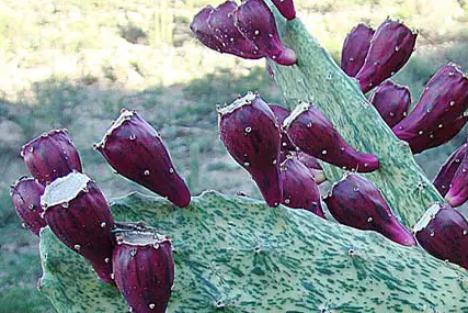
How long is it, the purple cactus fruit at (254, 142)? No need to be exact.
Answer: 60 millimetres or so.
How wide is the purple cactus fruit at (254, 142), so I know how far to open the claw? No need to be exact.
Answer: Close to 29 millimetres.
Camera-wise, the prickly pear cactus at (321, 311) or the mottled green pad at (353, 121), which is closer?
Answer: Closer: the prickly pear cactus
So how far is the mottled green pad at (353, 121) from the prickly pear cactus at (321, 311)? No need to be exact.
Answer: 221 millimetres or so.
